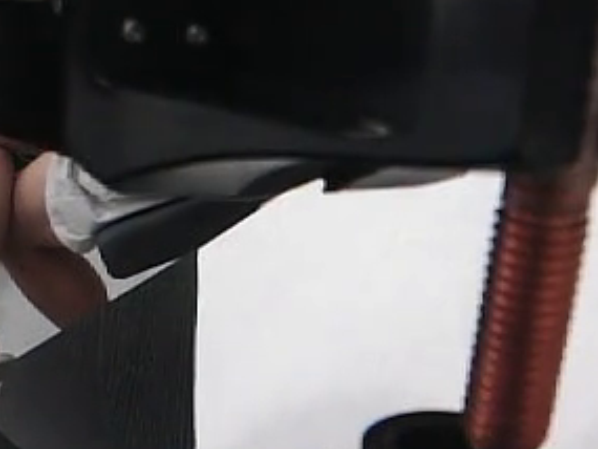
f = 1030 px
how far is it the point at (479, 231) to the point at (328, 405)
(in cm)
11.8 centimeters.
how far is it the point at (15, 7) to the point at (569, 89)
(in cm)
8.9 centimeters.
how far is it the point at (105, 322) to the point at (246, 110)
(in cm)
59.6 centimeters.
